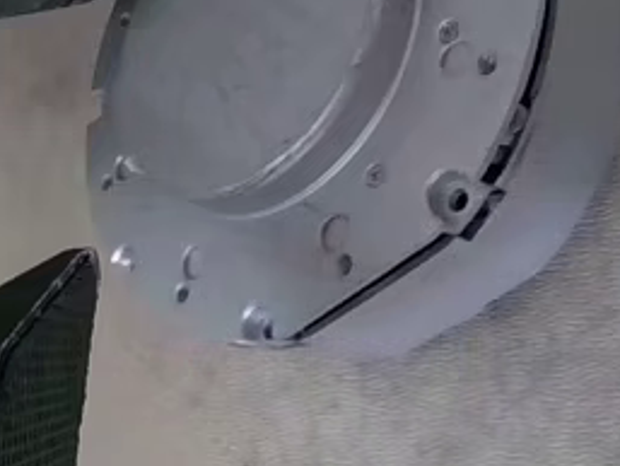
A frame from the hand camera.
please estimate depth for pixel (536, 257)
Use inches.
5.5 in
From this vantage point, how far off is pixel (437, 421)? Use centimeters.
15.6 cm
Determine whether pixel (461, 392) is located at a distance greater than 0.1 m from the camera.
yes
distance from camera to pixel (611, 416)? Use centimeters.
13.8 cm
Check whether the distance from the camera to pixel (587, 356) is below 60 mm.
no
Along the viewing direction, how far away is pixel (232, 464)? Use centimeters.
18.4 cm
